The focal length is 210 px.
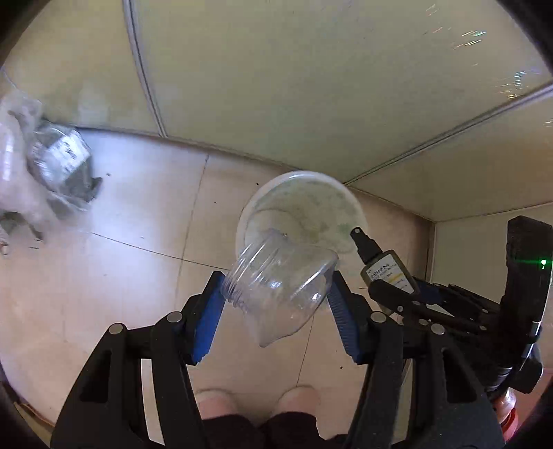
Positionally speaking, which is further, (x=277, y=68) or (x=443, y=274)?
(x=443, y=274)

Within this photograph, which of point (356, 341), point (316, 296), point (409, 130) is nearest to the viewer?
point (356, 341)

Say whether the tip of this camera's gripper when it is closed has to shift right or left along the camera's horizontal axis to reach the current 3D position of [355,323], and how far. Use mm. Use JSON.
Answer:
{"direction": "right", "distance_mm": 30}

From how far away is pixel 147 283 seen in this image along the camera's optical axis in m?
0.311

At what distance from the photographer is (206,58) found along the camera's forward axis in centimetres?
14.9

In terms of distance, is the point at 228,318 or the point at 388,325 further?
the point at 228,318

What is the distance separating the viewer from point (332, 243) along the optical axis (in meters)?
0.333

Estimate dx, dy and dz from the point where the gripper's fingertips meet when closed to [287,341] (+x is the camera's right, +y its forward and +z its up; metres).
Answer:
(0.021, 0.255, -0.205)

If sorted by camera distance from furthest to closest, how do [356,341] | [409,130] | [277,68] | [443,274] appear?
[443,274] → [409,130] → [277,68] → [356,341]

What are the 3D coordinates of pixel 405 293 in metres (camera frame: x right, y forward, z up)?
(0.077, 0.106, -0.041)

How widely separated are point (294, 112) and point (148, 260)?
322mm

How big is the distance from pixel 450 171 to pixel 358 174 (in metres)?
0.164

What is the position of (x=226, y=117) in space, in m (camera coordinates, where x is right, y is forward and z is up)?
(-0.067, 0.252, 0.141)

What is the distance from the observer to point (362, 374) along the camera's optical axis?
43.8cm

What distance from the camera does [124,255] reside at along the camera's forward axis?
0.300 metres

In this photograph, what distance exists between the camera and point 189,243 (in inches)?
13.41

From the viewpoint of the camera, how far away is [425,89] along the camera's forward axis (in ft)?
0.427

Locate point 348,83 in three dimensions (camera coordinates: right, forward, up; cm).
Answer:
(6.7, 16.0, 13.2)

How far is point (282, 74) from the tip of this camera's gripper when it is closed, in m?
0.179

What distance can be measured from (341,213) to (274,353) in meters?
0.305

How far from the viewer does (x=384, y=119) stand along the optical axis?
194 millimetres

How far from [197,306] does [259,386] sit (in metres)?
0.419

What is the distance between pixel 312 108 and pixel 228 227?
239 mm

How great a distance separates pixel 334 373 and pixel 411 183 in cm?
45.8

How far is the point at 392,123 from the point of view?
19.7 centimetres

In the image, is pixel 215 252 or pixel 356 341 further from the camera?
pixel 215 252

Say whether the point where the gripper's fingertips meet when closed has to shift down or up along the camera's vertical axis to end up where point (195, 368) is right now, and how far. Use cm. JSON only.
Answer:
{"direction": "down", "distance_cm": 25.3}
